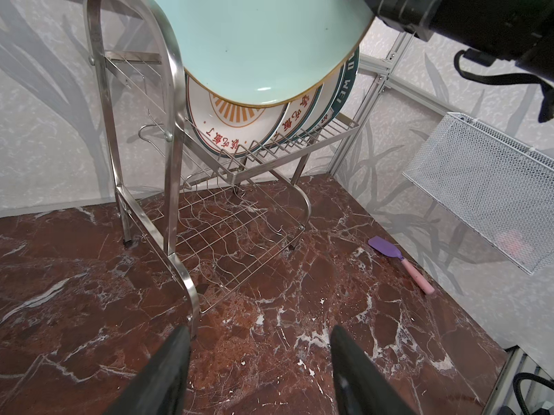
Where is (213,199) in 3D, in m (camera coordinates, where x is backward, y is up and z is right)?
(-0.647, 0.022, -0.182)

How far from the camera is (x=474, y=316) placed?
2.352ft

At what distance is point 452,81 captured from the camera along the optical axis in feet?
2.22

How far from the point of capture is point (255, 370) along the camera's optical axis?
1.306 ft

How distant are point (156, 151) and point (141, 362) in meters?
0.41

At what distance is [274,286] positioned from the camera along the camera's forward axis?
1.723 ft

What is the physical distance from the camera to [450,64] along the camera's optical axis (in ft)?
2.22

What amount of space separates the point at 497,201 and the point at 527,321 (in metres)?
0.31

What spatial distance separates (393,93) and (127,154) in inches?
32.23

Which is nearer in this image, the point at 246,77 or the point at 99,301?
the point at 246,77

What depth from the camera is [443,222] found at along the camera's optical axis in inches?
29.34

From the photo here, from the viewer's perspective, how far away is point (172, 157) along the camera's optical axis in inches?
8.72

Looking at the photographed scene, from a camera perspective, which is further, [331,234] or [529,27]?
[331,234]

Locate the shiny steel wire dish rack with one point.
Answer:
[171,144]

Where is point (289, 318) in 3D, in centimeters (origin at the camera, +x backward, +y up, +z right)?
(-48.4, -21.4, 2.4)

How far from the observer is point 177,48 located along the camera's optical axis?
0.18 metres

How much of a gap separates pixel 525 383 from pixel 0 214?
1190 millimetres

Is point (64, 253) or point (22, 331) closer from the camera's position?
point (22, 331)
